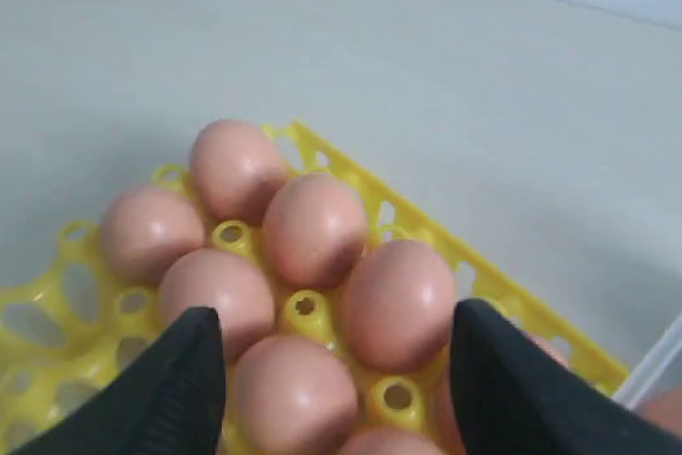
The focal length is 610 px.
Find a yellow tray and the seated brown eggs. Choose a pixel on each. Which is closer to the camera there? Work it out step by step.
Yellow tray: pixel (6, 337), depth ≈ 24.4 cm
Seated brown eggs: pixel (397, 300), depth ≈ 20.9 cm
Comparison: 20.9 < 24.4
Answer: seated brown eggs
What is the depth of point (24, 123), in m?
0.383
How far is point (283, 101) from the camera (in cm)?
38.3
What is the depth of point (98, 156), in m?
0.360
